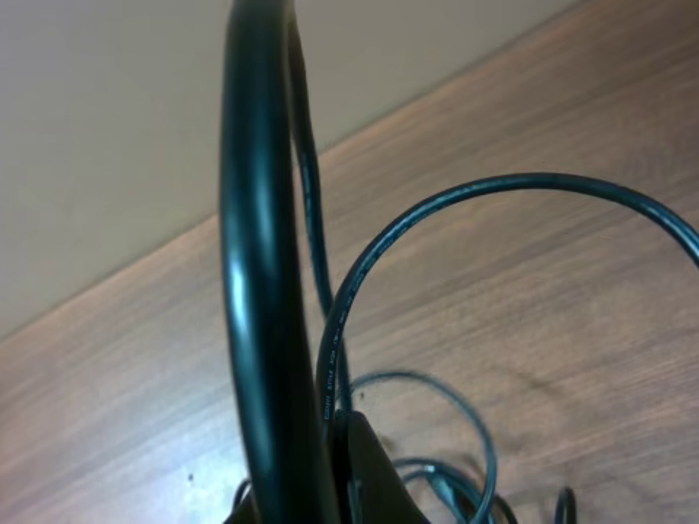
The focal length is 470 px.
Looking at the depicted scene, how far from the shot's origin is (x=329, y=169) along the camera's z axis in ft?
1.78

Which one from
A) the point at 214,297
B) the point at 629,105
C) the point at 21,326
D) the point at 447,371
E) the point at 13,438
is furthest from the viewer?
the point at 21,326

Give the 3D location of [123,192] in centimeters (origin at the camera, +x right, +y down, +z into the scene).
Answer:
(-25.7, -7.9, 52.4)

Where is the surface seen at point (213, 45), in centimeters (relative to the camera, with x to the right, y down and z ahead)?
(-12.3, -19.5, 41.9)

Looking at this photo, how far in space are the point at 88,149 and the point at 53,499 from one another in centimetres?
38.7

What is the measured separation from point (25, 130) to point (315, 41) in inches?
11.29

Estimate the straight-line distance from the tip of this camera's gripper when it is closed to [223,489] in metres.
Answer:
0.40

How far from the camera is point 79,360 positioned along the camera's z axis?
1.906 feet

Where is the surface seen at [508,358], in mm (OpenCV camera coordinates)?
(127, 77, 381)

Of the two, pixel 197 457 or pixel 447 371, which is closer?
pixel 447 371

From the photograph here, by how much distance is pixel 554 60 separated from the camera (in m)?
0.48

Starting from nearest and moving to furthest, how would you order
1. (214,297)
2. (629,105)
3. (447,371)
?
1. (447,371)
2. (629,105)
3. (214,297)

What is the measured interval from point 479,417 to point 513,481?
0.05 m

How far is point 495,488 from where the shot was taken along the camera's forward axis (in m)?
0.35

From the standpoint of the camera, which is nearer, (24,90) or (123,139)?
(24,90)

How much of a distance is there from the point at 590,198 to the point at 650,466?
21.1 centimetres

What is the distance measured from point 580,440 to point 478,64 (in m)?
0.38

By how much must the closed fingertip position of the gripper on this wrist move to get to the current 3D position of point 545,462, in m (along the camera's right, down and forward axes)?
(0.144, 0.109, 0.248)

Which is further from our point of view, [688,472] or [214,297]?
[214,297]

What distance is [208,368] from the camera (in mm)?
495

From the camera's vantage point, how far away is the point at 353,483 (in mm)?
65

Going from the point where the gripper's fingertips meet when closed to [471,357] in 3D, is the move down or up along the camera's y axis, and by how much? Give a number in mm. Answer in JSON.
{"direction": "down", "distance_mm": 44}

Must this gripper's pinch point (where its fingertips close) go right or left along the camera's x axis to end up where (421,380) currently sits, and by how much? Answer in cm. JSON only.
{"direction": "right", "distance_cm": 6.5}

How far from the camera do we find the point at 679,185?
0.38 metres

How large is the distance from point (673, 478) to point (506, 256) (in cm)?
19.3

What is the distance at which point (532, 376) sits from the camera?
0.37 meters

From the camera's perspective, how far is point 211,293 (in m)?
0.54
